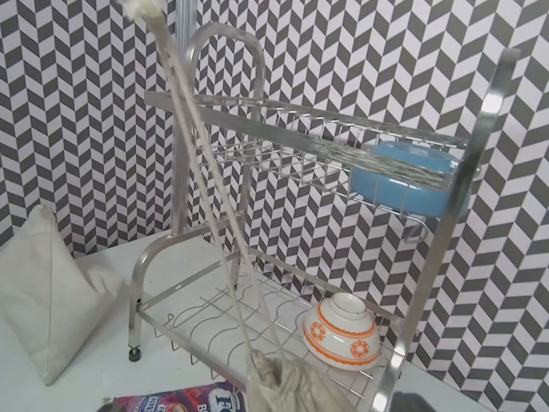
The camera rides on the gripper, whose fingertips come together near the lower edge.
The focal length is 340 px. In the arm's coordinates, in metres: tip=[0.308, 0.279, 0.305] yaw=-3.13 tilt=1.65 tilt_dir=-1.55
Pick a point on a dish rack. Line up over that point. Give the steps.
Dish rack: at (490, 111)
Going straight down, the gripper lands: below the picture
Gap right in the picture ≈ 0.177 m
Gap up in the picture ≈ 0.191 m
Picture right, in the arm's axes = (cos(yaw), sin(yaw)) = (cos(-3.13), sin(-3.13)) = (-1.000, -0.012)
Picture up, in the arm's axes = (-sin(yaw), cos(yaw)) = (0.012, -1.000)
Move = gap right * picture right + gap up * picture up = 0.177 * (-1.000, -0.012) + 0.191 * (0.012, -1.000) = (-0.175, -0.193) m
Target = tip + move = (0.308, 0.279) + (-0.175, -0.193) = (0.133, 0.086) m
Distance to move = sqrt((-0.175)^2 + (-0.193)^2) = 0.261 m
Lined up already (within 0.02 m)? 0.261 >= 0.02, so no
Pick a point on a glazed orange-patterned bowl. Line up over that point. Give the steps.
Glazed orange-patterned bowl: at (341, 336)
Going straight down, the gripper lands: below the picture
Gap right in the picture ≈ 0.166 m
Gap up in the picture ≈ 0.295 m
Picture right, in the arm's axes = (cos(yaw), sin(yaw)) = (cos(-3.13), sin(-3.13)) = (-1.000, -0.012)
Picture up, in the arm's axes = (-sin(yaw), cos(yaw)) = (0.012, -1.000)
Move = gap right * picture right + gap up * picture up = 0.166 * (-1.000, -0.012) + 0.295 * (0.012, -1.000) = (-0.162, -0.297) m
Target = tip + move = (0.308, 0.279) + (-0.162, -0.297) = (0.146, -0.018) m
Distance to move = sqrt((-0.162)^2 + (-0.297)^2) = 0.338 m
Lined up already (within 0.02 m)? 0.338 >= 0.02, so no
